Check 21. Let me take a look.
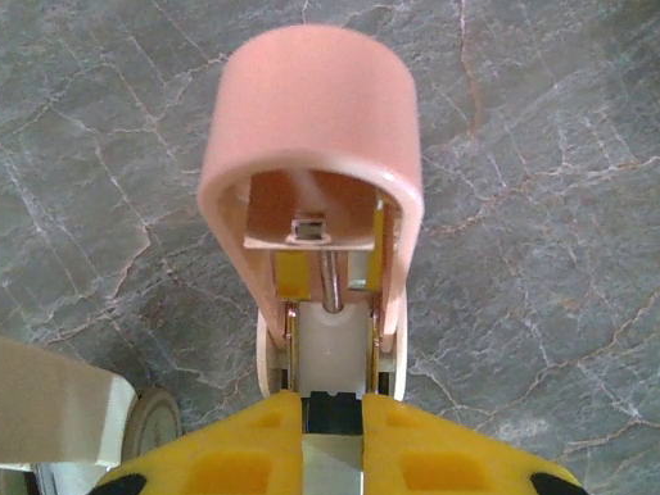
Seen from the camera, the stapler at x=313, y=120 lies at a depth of 42 mm.
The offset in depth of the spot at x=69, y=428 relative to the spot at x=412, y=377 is -37 mm.
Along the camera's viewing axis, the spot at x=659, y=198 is 107 mm out.
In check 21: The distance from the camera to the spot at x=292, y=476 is 65 mm.
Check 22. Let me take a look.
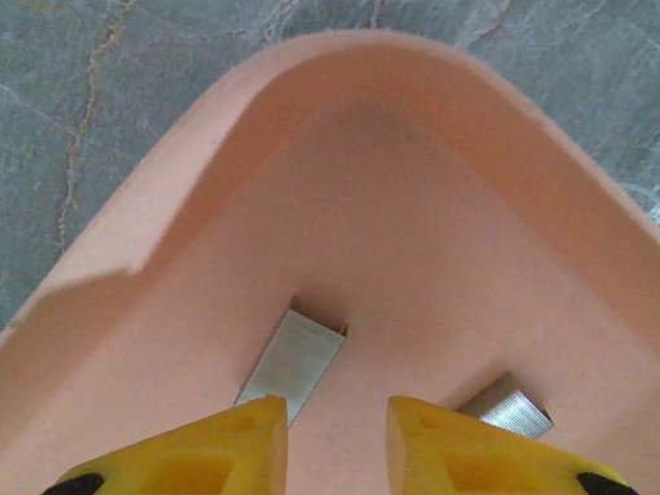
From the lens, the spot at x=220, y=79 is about 90 mm away.
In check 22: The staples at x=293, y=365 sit 100 mm from the camera.
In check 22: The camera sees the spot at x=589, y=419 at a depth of 107 mm.
